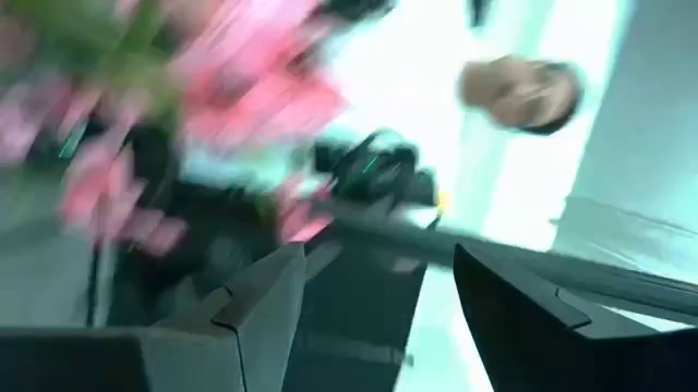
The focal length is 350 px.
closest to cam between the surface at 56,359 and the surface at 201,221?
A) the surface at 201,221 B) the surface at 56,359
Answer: B) the surface at 56,359
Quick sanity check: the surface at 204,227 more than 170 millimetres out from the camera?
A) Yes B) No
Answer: A) Yes
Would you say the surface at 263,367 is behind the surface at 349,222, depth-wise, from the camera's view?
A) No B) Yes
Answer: A) No
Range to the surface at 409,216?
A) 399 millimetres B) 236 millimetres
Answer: B) 236 millimetres
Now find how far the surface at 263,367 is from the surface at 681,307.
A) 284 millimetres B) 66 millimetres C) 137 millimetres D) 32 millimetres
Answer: A) 284 millimetres
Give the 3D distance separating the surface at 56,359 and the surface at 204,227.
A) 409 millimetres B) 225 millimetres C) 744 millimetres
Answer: B) 225 millimetres
